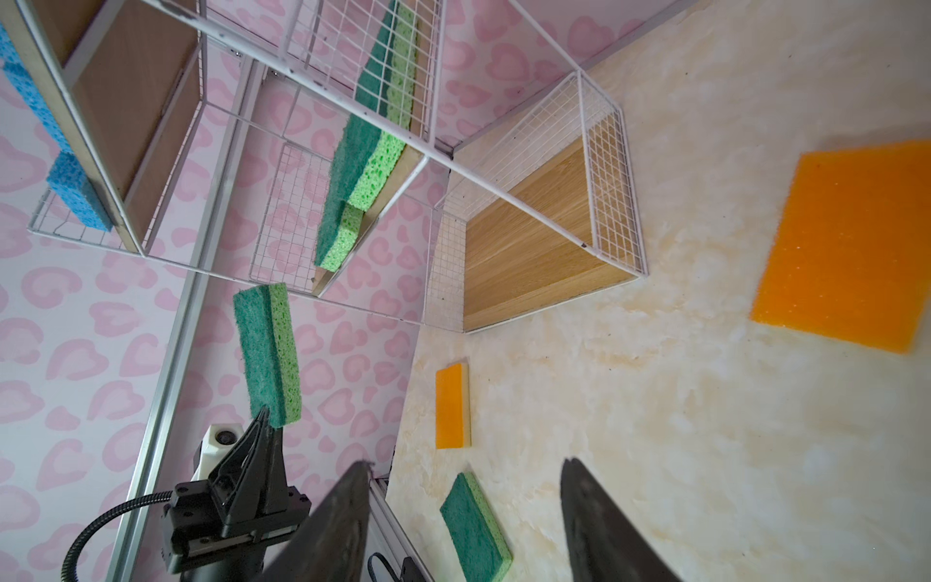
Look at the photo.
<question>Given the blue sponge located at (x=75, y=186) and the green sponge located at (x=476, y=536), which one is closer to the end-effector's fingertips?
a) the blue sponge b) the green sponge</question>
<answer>a</answer>
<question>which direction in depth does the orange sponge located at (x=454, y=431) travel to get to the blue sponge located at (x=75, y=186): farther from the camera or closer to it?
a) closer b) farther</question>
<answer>a</answer>
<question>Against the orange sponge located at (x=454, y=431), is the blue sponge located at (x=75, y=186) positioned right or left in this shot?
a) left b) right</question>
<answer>a</answer>
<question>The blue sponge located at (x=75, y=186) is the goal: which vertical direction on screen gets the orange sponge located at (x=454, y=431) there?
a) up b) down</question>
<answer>a</answer>
